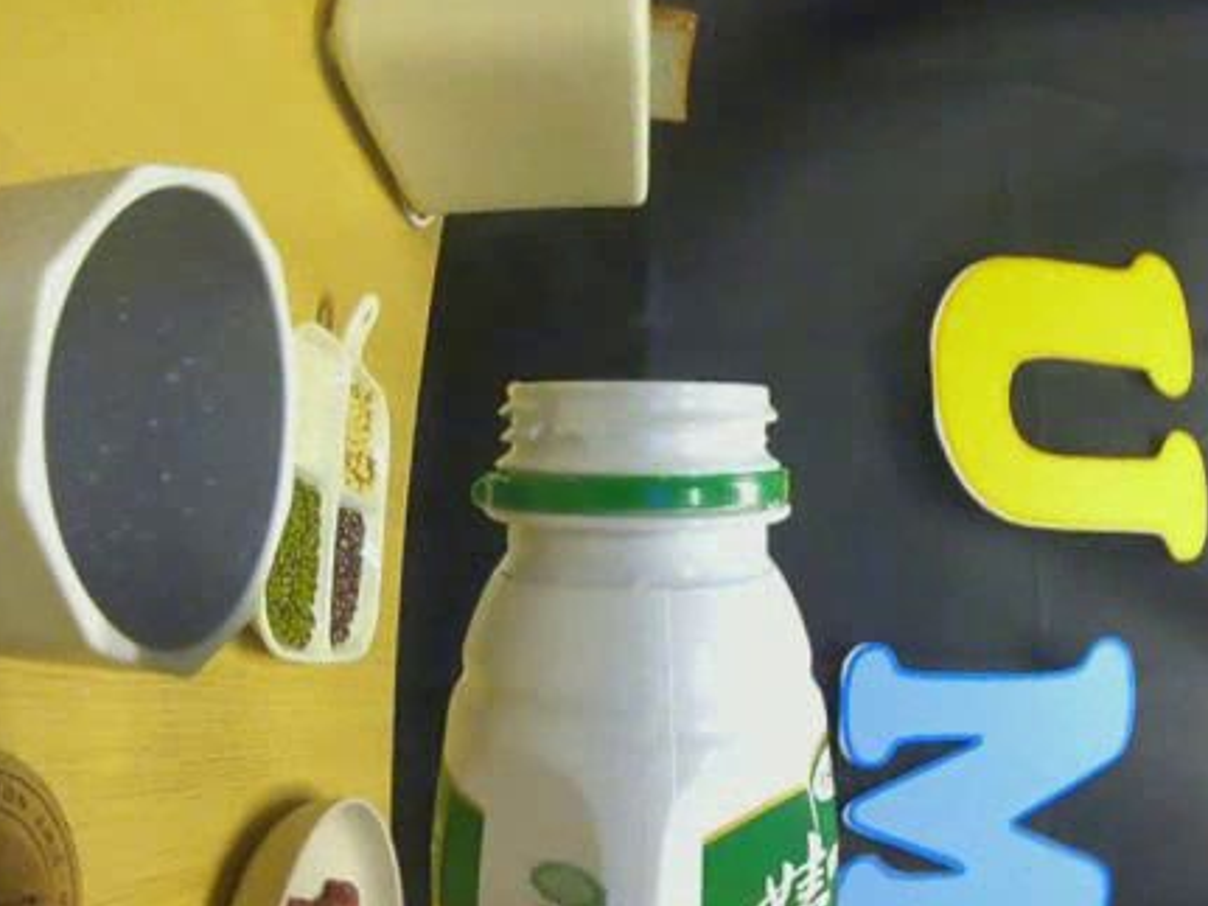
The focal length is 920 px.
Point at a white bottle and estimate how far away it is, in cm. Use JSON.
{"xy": [634, 876], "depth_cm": 9.6}
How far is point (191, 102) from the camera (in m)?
0.263
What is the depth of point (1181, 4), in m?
0.859
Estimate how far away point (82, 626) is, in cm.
7.6
